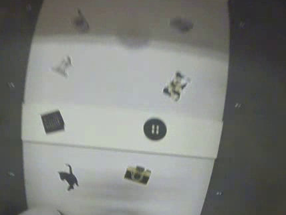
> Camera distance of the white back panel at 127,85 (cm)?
35.5 cm
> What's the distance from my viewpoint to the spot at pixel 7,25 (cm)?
25.7 cm
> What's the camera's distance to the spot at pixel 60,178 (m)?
0.343 m
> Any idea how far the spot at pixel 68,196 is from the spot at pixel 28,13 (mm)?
378 mm
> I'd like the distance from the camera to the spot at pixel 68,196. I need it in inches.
13.5 in
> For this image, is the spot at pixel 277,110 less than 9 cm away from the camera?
no
